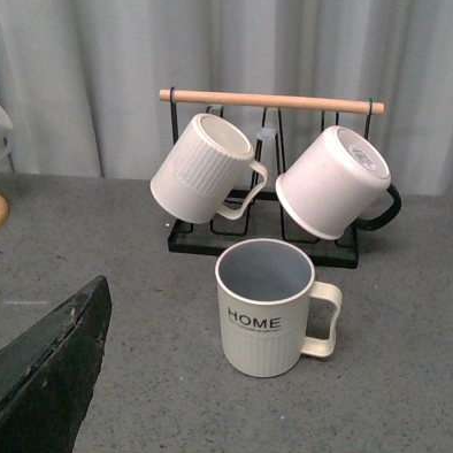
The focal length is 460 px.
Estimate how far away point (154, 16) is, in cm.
57.4
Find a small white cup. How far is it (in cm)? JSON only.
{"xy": [339, 176], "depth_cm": 44.4}
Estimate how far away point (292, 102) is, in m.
0.50
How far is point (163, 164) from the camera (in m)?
0.51
